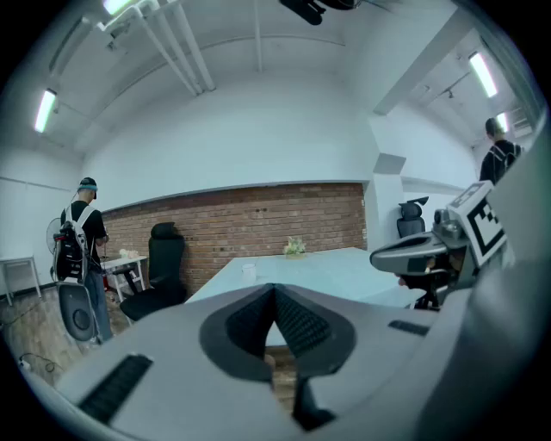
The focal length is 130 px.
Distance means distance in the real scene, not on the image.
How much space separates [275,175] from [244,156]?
341 millimetres

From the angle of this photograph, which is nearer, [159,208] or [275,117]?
[275,117]

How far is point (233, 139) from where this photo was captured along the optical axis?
3.623 feet

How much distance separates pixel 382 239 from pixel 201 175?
6.037 feet

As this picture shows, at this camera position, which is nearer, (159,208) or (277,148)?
(277,148)

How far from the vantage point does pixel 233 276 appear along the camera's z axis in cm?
75.1

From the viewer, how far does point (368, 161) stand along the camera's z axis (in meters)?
1.075

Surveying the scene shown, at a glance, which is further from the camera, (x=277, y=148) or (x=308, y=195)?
(x=308, y=195)

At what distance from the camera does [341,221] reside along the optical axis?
123.4cm

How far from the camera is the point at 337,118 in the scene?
1.108 m

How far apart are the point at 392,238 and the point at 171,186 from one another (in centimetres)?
227.3

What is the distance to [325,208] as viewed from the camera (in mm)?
1237

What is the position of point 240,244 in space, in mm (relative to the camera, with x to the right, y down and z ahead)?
(-333, 233, 1217)

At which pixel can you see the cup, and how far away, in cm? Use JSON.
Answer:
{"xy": [249, 270], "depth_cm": 64.9}

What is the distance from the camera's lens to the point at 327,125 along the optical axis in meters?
1.107

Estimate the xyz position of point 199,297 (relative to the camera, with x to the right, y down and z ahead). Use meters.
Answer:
(-0.338, 0.346, 0.480)

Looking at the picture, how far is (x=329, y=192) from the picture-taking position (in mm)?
1243

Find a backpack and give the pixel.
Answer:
[79, 238]

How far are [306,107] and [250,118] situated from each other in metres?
0.610
